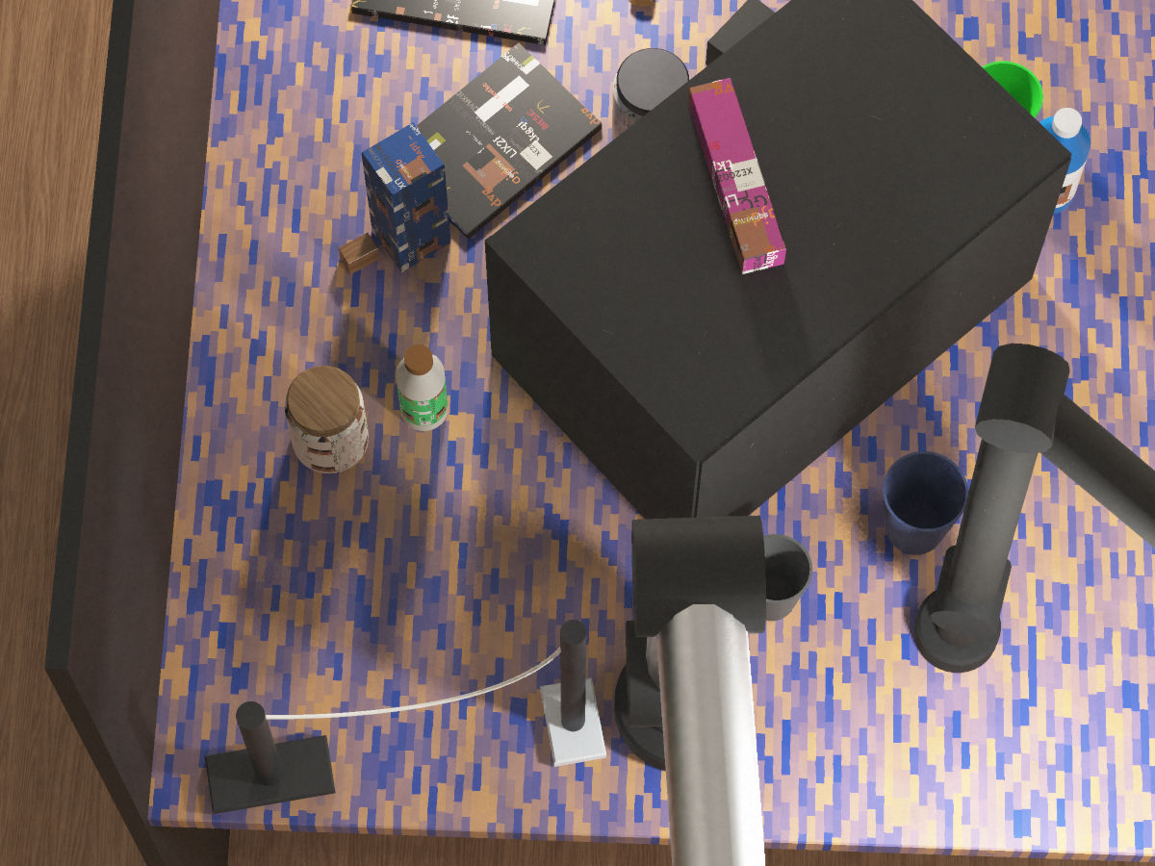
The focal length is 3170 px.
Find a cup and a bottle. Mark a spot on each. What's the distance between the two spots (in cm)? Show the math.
Cup: at (922, 500), depth ≈ 339.6 cm
Bottle: at (422, 389), depth ≈ 333.4 cm
Difference across the image ≈ 54.7 cm
Depth difference = 339.6 - 333.4 = 6.2 cm
Distance = √(difference across the image² + depth difference²) = √(54.7² + 6.2²) = 55.1 cm
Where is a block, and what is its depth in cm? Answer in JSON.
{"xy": [358, 253], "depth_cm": 347.9}
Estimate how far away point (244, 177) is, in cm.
354.5
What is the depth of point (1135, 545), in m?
3.387
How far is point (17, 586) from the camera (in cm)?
412.7
